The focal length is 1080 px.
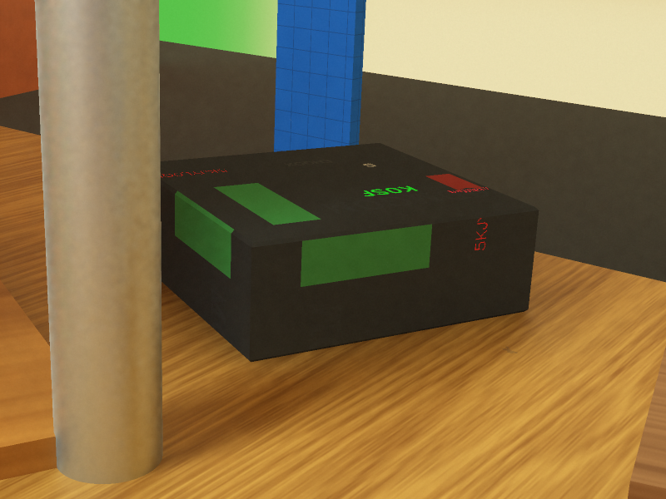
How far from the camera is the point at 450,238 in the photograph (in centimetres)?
26.3

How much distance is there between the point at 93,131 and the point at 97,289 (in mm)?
27

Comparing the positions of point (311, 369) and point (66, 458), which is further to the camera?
point (311, 369)

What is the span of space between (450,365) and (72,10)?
0.405 ft

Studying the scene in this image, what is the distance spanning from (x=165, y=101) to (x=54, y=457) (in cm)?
417.0

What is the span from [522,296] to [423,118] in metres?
3.943

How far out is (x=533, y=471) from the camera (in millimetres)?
204

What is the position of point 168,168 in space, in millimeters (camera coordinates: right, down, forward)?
(-45, -22, 295)

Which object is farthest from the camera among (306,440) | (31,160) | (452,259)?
(31,160)

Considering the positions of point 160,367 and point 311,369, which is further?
point 311,369

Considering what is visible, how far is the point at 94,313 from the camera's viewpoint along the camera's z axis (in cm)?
18.3

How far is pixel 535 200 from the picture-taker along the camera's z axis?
3120 millimetres

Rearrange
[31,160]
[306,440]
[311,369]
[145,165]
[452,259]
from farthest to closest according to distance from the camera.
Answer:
[31,160], [452,259], [311,369], [306,440], [145,165]

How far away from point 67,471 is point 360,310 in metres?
0.085

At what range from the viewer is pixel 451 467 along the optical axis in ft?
0.671

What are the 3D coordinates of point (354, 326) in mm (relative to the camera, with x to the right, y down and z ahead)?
(5, 18, 256)

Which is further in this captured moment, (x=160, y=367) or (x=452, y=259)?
(x=452, y=259)

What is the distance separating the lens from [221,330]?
257mm

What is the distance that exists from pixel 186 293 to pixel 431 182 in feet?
0.238

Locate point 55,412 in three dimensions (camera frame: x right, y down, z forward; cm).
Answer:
(-5.0, 2.9, 19.5)

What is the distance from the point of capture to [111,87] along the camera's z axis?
172 millimetres

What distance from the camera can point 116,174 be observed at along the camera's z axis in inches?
6.96

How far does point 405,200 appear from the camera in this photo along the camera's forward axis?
0.275m
